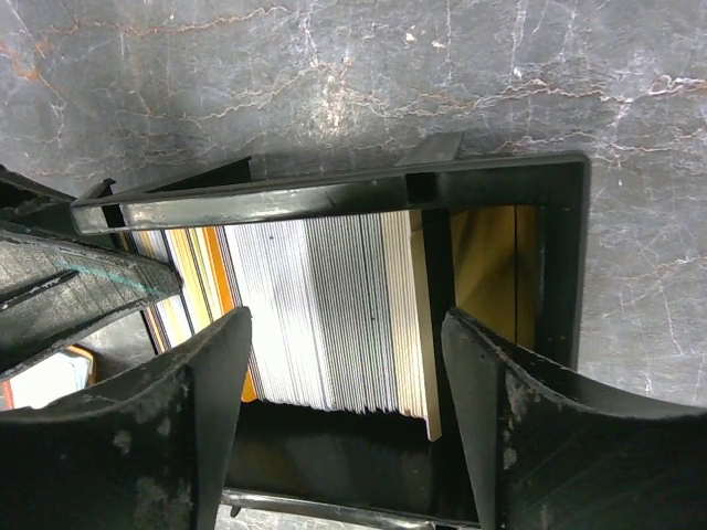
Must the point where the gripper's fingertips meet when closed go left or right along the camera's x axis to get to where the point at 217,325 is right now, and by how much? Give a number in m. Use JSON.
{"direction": "left", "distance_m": 0.037}

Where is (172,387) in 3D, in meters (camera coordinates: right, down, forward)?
(-0.035, 0.023, 0.083)

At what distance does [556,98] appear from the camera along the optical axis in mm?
152

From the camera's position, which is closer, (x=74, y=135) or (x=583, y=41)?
(x=583, y=41)

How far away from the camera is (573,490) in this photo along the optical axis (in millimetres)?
64

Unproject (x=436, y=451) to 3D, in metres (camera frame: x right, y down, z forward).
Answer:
(0.031, 0.068, 0.158)

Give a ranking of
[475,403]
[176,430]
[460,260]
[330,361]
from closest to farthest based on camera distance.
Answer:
[176,430] → [475,403] → [460,260] → [330,361]

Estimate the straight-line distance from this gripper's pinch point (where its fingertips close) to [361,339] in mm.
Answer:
13

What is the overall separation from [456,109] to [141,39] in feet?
0.47

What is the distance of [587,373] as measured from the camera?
0.614 feet

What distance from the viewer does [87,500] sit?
0.06 metres

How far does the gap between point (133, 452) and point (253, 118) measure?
0.511 feet

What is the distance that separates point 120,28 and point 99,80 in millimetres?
28

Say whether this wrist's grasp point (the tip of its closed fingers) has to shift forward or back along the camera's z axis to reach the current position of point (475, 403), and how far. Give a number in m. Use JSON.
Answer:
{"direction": "back", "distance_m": 0.041}

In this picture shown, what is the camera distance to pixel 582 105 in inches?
5.93

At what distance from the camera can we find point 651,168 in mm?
151

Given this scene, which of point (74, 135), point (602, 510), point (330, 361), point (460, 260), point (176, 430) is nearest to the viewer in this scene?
point (602, 510)

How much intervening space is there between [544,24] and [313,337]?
13.6 centimetres

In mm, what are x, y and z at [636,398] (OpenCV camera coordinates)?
(49, 23, 74)

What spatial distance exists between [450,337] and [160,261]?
11.5cm

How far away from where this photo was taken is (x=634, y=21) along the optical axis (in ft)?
0.45

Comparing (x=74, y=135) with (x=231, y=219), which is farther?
(x=74, y=135)

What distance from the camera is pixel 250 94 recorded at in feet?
0.61

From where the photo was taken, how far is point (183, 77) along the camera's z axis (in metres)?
0.19

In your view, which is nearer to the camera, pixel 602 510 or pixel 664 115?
pixel 602 510

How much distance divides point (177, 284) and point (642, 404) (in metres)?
0.16

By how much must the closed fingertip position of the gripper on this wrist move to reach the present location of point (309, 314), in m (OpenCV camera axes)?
(-0.013, 0.000, 0.011)
